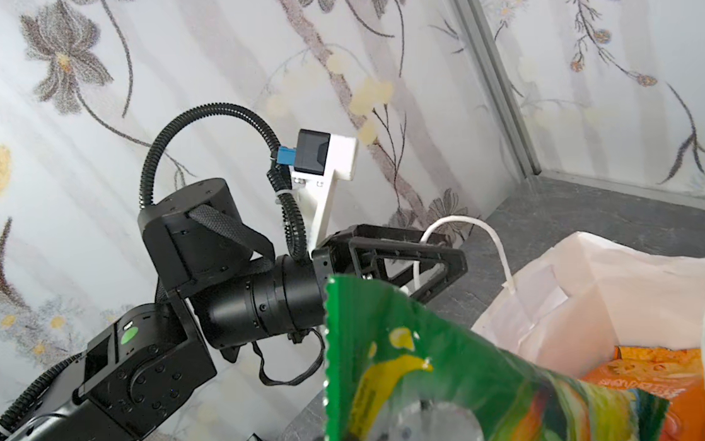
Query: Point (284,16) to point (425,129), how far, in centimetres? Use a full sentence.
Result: distance from point (284,16) to point (425,129) is roughly 31 cm
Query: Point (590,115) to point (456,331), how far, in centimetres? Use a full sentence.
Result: distance from point (590,115) to point (456,331) is roughly 75 cm
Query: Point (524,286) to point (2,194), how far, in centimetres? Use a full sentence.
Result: distance from point (524,286) to point (2,194) is roughly 60 cm
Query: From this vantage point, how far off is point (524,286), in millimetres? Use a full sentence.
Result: The camera sees point (524,286) at a depth of 365 mm.
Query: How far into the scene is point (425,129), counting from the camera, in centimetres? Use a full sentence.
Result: In camera coordinates, point (425,129) has a depth of 79 cm.
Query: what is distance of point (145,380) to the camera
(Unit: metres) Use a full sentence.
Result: The distance from the camera to point (145,380) is 0.29 m.
